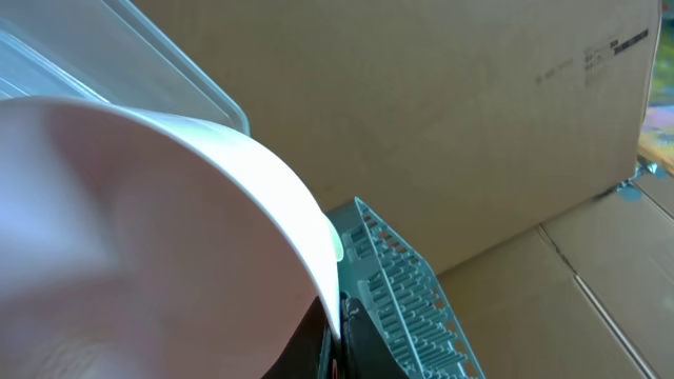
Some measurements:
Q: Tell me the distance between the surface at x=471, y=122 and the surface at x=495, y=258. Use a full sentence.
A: The estimated distance from the surface at x=495, y=258 to the surface at x=471, y=122 is 0.646 m.
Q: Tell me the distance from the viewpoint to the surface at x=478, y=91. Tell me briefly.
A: The surface at x=478, y=91 is at a depth of 0.697 m.
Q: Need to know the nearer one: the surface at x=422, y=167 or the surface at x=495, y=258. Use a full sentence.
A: In the comparison between the surface at x=422, y=167 and the surface at x=495, y=258, the closer to the camera is the surface at x=422, y=167.
